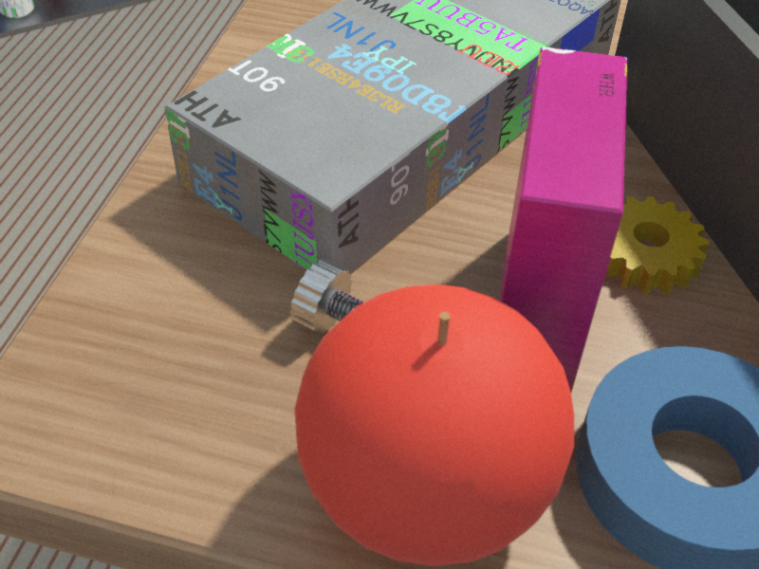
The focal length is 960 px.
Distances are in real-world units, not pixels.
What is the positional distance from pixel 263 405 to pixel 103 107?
1561 millimetres

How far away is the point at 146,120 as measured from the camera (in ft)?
5.686

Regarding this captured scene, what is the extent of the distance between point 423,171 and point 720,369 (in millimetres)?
126

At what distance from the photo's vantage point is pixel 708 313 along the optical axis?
0.342 meters

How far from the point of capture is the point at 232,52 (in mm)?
443

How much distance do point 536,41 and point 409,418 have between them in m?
0.209

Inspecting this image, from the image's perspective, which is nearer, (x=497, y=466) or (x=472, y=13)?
(x=497, y=466)

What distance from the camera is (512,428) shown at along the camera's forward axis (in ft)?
0.765

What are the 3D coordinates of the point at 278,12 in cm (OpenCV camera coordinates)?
(-4.9, -13.2, 46.6)

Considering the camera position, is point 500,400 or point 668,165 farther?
point 668,165

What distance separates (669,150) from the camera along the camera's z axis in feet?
1.260

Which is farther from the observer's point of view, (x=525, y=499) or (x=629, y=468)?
(x=629, y=468)

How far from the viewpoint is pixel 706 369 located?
0.988 feet

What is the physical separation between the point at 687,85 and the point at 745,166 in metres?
0.044

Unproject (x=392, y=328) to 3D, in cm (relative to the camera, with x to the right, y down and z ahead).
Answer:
(0.3, 1.1, 24.5)

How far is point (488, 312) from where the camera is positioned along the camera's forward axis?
25.1 centimetres

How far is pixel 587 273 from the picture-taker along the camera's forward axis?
273 mm
